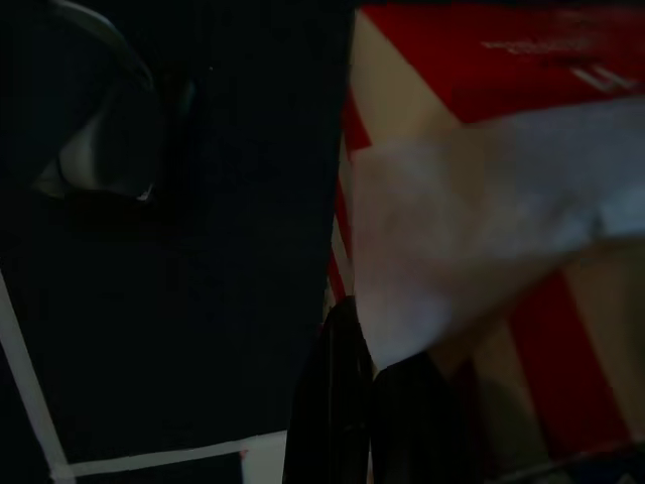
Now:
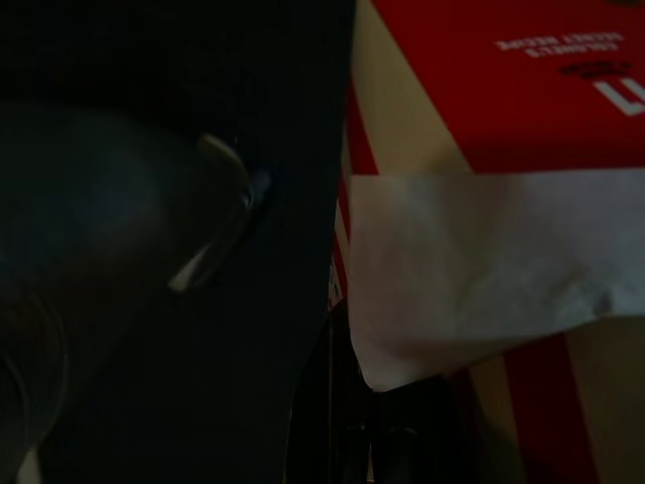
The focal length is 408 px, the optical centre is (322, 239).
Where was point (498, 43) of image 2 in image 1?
moved
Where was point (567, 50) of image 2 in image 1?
moved
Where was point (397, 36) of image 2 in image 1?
moved
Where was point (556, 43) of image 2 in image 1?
moved
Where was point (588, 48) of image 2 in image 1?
moved
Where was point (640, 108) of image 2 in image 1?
moved
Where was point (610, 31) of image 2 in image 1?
moved
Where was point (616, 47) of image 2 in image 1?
moved
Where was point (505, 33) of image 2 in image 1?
moved
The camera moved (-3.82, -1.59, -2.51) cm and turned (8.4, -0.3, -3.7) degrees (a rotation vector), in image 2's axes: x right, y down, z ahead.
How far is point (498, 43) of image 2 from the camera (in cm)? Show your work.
Same point in image 1: it moved, so can't triangulate
Depth ≈ 9.5 cm
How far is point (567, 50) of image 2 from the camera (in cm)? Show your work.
Same point in image 1: it moved, so can't triangulate
Depth ≈ 9.3 cm
